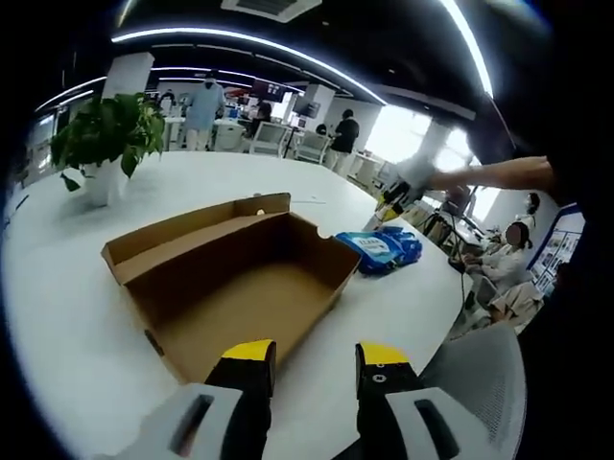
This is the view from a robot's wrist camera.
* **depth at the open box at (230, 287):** 0.283 m
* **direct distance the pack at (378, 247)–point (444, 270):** 0.357 m
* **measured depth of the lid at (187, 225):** 0.329 m
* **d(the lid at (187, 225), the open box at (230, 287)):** 0.164 m
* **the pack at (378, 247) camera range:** 0.471 m
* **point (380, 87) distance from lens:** 3.359 m
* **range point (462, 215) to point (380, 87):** 4.228 m
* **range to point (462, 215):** 1.047 m
